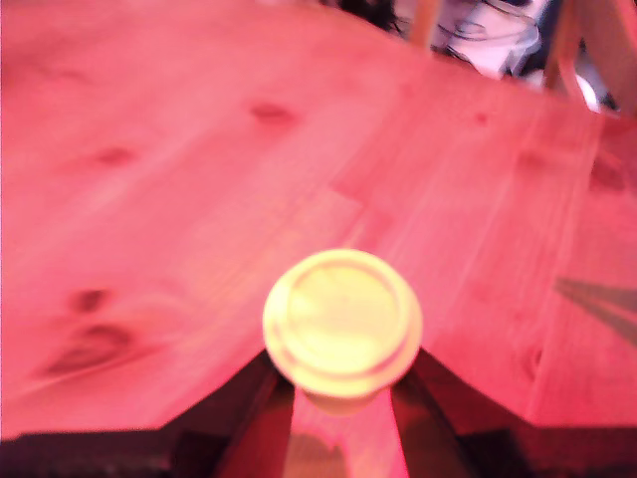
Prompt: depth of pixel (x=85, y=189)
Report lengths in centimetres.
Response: 24.9

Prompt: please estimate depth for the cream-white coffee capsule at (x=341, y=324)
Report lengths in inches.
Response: 3.7

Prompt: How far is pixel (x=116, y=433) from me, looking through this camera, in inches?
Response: 2.2

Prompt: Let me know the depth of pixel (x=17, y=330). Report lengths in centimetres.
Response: 19.3

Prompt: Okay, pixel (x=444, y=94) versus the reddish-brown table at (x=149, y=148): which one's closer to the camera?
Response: reddish-brown table at (x=149, y=148)

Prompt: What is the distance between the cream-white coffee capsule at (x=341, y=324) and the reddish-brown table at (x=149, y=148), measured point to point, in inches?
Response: 8.8

